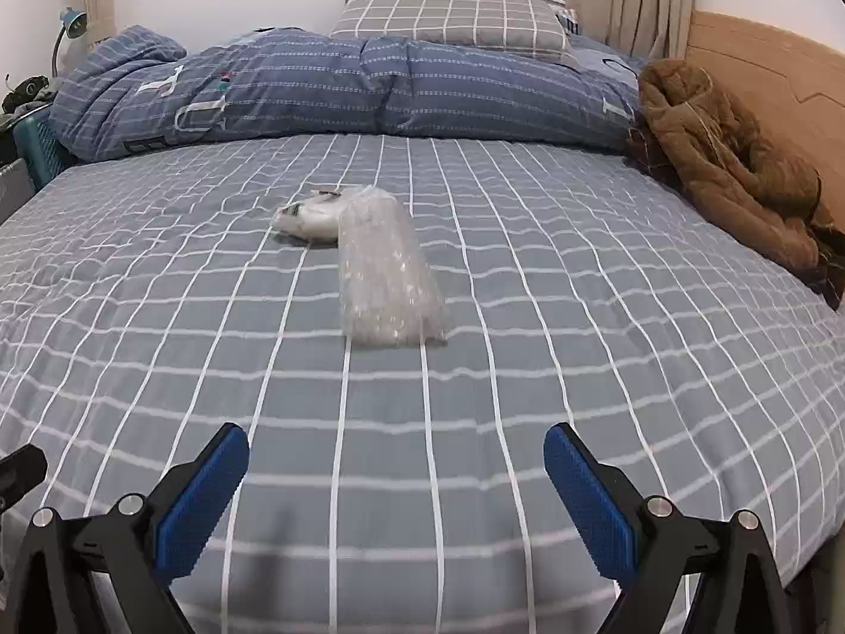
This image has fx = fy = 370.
width of the white plastic wrapper at pixel (392, 303) in scene - 6.3 cm
closest to lens, the white plastic wrapper at pixel (392, 303) or the blue duvet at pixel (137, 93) - The white plastic wrapper
the blue duvet at pixel (137, 93) / the white plastic wrapper at pixel (392, 303) distance - 96.0 cm
